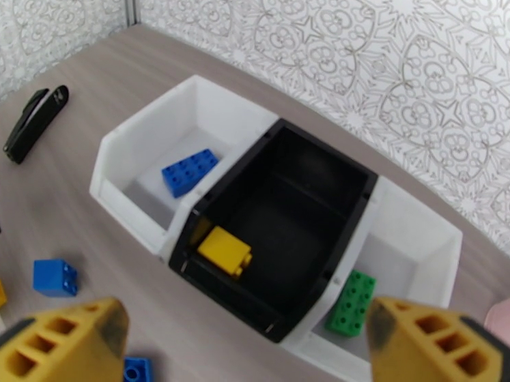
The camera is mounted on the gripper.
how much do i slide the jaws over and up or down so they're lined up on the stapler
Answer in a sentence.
The horizontal and vertical correction to target the stapler is 32.9 cm to the left and 0.6 cm up.
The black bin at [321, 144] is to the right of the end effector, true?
yes
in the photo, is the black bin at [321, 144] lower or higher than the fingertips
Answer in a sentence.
The black bin at [321, 144] is higher in the photo.
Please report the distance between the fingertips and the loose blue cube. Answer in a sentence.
Measured at the fingertips, my distance to the loose blue cube is 22.9 cm.
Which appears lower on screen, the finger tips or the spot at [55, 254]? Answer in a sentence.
The finger tips are lower in the photo.
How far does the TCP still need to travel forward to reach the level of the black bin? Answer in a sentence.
Only counting the approach direction, the black bin is forward of the fingertip plane by 20.6 cm.
